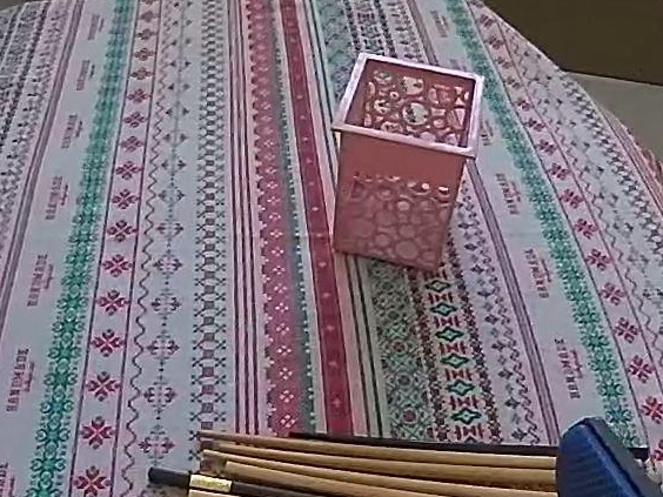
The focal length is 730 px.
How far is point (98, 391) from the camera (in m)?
0.37
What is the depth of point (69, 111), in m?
0.54
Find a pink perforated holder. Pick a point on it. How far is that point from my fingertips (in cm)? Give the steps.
Where the fingertips would meet: pixel (266, 418), depth ≈ 13.1 cm
Pink perforated holder: pixel (381, 200), depth ≈ 40.5 cm
Ahead = object depth - fingertip depth = 40.5 - 13.1 = 27.4 cm
Right of the fingertips ≈ 6.4 cm
Down from the fingertips ≈ -5.1 cm
Distance = √(ahead² + right² + down²) = √(27.4² + 6.4² + (-5.1)²) = 28.6 cm
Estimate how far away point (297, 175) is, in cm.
49.4
